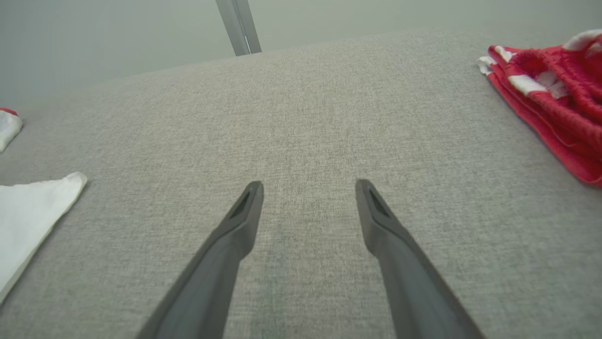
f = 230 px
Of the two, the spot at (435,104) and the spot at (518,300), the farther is the spot at (435,104).
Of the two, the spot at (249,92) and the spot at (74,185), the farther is the spot at (249,92).
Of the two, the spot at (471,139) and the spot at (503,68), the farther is the spot at (503,68).
